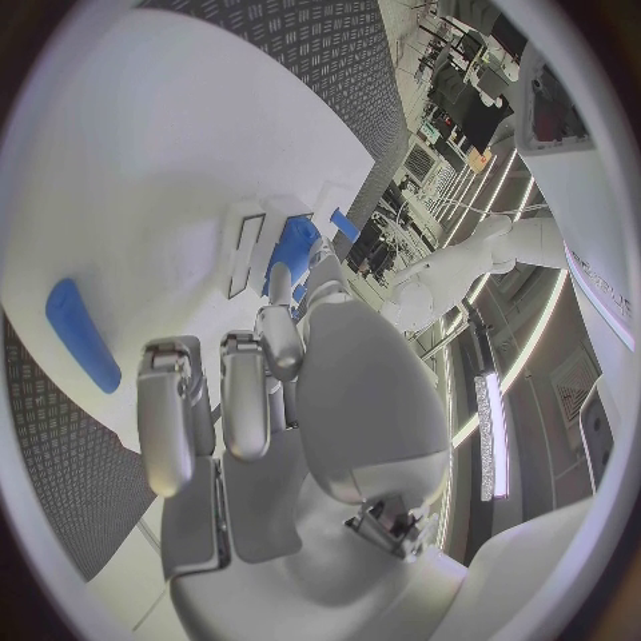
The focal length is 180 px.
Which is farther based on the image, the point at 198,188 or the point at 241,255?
the point at 241,255

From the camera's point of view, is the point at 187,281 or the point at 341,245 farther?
the point at 341,245

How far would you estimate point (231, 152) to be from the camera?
67 mm

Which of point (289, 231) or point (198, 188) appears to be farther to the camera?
point (289, 231)

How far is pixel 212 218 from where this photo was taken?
0.082 meters

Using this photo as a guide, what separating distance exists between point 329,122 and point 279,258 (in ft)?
0.316

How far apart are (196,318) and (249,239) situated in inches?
2.50

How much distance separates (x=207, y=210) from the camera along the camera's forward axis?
0.076m

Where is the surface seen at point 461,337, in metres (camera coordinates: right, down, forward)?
(2.300, 0.219, 2.249)

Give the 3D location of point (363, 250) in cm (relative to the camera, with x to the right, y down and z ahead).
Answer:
(52.0, -58.0, 178.6)

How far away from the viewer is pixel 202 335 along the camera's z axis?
0.447ft

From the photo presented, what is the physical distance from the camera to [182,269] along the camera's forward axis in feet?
0.269

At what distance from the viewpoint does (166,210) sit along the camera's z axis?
0.056 metres

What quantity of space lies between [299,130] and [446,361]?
280.2 cm

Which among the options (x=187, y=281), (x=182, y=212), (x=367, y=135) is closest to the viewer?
(x=182, y=212)

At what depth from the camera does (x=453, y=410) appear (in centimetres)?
172.7

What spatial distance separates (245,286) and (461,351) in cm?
308.0

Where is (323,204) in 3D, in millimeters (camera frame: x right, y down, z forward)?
(11, -106, 192)

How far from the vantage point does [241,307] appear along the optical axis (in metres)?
0.175

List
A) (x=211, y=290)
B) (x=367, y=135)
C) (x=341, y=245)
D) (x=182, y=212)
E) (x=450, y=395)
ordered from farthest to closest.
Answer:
1. (x=450, y=395)
2. (x=341, y=245)
3. (x=367, y=135)
4. (x=211, y=290)
5. (x=182, y=212)

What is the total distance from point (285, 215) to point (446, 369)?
108.33 inches

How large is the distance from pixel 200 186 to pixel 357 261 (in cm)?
193.0

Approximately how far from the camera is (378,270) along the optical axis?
5.889 feet
